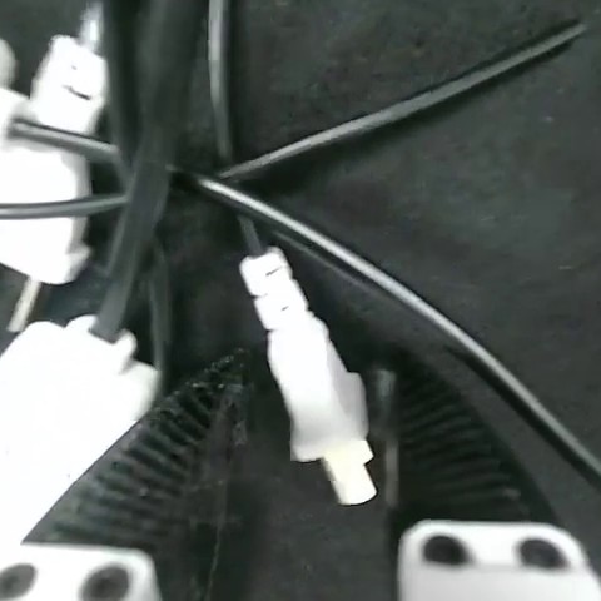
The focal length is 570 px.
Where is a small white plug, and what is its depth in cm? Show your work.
Position in the image: (323, 395)
Opposite edges: (280, 250), (351, 503)
Apparent size = √((351 − 280)² + (503 − 250)²) = 263 px
True size ≈ 5.3 cm
Distance = focal length × true size ÷ apparent size = 570 × 5.3 ÷ 263 = 11.5 cm
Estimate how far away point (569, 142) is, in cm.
10.4
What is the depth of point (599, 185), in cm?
10.8
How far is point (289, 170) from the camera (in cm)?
10.5
